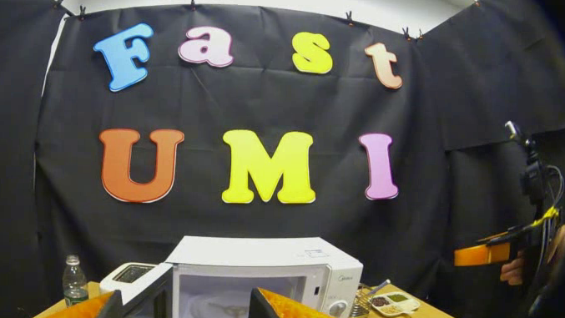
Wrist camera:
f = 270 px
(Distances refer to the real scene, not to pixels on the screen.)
[INFO] line length the spot at (5, 194) to the spot at (4, 315): 51.5cm
[INFO] the spot at (131, 61) depth: 85.5cm
[INFO] camera-to-spot at (349, 6) distance: 125.8cm
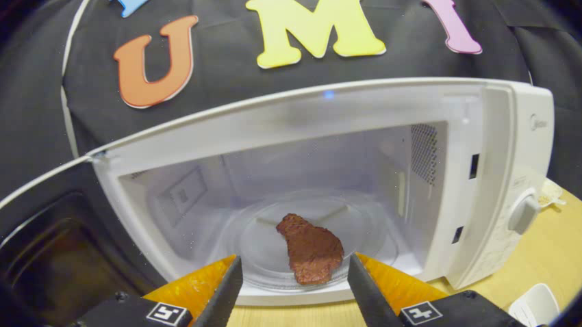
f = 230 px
[INFO] line length the spot at (117, 162) to the spot at (348, 238): 29.2cm
[INFO] the spot at (455, 107) depth: 12.0cm
[INFO] camera-to-spot at (133, 70) distance: 42.2cm
